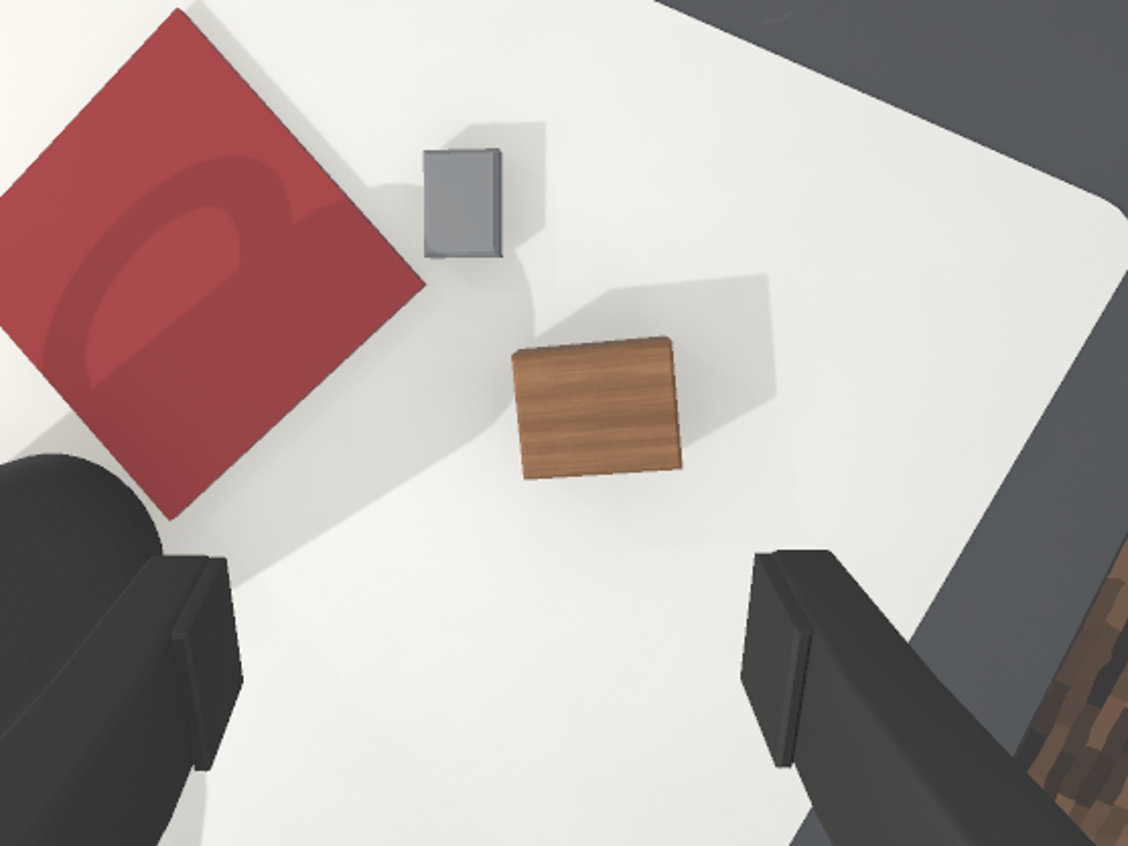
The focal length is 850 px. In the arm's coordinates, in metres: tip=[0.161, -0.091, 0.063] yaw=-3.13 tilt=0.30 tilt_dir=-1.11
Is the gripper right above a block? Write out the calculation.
Block: pixel (597, 408)
Going straight down, the gripper lands at: (548, 442)
Gap right in the image ≈ 0.012 m
Gap up in the image ≈ 0.008 m
Image right, in the arm's axes = (cos(yaw), sin(yaw)) = (cos(-3.13), sin(-3.13)) = (-1.000, -0.012)
Image up, in the arm's axes = (-sin(yaw), cos(yaw)) = (0.012, -1.000)
Move = gap right * image right + gap up * image up = 0.012 * (-1.000, -0.012) + 0.008 * (0.012, -1.000) = (-0.012, -0.008) m
New position = tip + move = (0.161, -0.091) + (-0.012, -0.008) = (0.149, -0.099) m
Length of the move = sqrt((-0.012)^2 + (-0.008)^2) = 0.014 m
Lined up (within 0.02 m)? 0.014 < 0.02, so yes
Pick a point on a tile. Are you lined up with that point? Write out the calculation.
Tile: pixel (181, 266)
Going straight down, the gripper lands at: (548, 442)
Gap right in the image ≈ -0.106 m
Gap up in the image ≈ 0.045 m
Image right, in the arm's axes = (cos(yaw), sin(yaw)) = (cos(-3.13), sin(-3.13)) = (-1.000, -0.012)
Image up, in the arm's axes = (-sin(yaw), cos(yaw)) = (0.012, -1.000)
Move = gap right * image right + gap up * image up = -0.106 * (-1.000, -0.012) + 0.045 * (0.012, -1.000) = (0.107, -0.044) m
New position = tip + move = (0.161, -0.091) + (0.107, -0.044) = (0.268, -0.135) m
Length of the move = sqrt(0.107^2 + (-0.044)^2) = 0.116 m
Lined up (within 0.02 m)? 0.116 >= 0.02, so no
